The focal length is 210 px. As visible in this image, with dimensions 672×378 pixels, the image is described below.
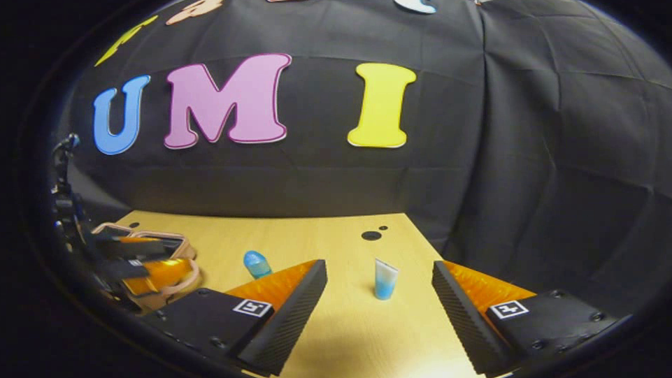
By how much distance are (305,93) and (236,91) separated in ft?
0.62

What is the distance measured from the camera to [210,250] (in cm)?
46.6

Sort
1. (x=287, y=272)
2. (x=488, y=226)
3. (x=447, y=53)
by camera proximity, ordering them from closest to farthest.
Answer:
(x=287, y=272)
(x=447, y=53)
(x=488, y=226)

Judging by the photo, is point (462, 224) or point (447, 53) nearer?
point (447, 53)

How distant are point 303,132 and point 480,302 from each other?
0.53 metres

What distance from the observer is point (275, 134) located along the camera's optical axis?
0.51 metres

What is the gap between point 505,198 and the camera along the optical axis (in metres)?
0.53

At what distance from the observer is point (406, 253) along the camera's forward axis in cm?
45.4

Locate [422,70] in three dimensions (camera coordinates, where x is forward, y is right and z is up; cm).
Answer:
(44.3, 21.2, 36.8)

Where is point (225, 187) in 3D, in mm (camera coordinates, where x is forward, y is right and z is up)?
(575, -343, 7)

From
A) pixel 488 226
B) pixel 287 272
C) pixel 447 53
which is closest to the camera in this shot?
pixel 287 272

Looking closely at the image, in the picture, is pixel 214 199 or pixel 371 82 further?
pixel 214 199

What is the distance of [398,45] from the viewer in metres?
0.41

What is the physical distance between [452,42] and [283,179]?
27.20 inches

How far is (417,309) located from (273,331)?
0.32 m

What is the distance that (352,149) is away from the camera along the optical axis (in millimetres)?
551

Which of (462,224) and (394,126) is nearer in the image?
(394,126)

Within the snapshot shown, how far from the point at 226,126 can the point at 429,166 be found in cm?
60.2

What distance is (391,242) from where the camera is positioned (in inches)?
19.76

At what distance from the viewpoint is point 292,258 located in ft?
1.48

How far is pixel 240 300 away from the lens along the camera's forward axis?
76 mm

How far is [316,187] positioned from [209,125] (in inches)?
15.21

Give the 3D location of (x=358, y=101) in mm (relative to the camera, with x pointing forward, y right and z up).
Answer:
(485, 47, 247)
